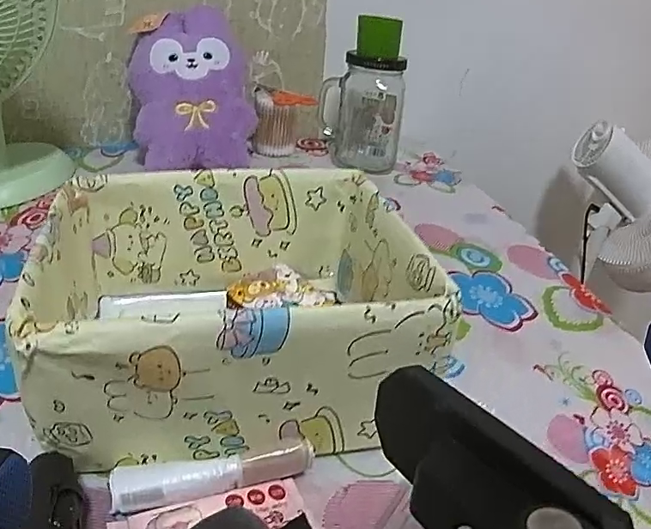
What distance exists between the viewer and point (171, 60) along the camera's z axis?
21.58 inches

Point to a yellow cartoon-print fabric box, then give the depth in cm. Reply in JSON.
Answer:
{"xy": [233, 399], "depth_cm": 21.9}

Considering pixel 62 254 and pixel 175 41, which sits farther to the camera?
pixel 175 41

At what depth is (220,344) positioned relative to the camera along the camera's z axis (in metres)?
0.200

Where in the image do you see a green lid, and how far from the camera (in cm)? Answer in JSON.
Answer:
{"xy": [380, 38], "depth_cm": 56.1}

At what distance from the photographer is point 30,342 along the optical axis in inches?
6.85

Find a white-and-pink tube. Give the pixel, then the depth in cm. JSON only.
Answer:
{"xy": [205, 471], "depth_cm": 21.6}

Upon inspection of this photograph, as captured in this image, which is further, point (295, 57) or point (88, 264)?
point (295, 57)

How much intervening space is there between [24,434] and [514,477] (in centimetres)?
26.9

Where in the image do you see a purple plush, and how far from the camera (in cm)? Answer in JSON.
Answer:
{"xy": [188, 98], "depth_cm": 54.4}

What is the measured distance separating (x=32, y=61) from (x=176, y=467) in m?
0.408

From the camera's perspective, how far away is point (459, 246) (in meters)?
0.492

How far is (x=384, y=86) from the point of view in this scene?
1.914ft

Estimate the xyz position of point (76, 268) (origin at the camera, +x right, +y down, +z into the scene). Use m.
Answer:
(-0.145, 0.001, 0.284)

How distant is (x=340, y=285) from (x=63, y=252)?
185 mm

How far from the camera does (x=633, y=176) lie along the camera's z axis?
0.714 meters

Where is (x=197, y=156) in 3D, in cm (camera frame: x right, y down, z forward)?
(-13.8, -12.0, 56.2)

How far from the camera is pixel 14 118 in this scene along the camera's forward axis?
0.595 m

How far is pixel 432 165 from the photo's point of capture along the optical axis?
0.690 m

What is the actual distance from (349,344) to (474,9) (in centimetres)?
67.9

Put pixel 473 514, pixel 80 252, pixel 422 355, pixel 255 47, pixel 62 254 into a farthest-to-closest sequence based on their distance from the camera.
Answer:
1. pixel 255 47
2. pixel 80 252
3. pixel 62 254
4. pixel 422 355
5. pixel 473 514
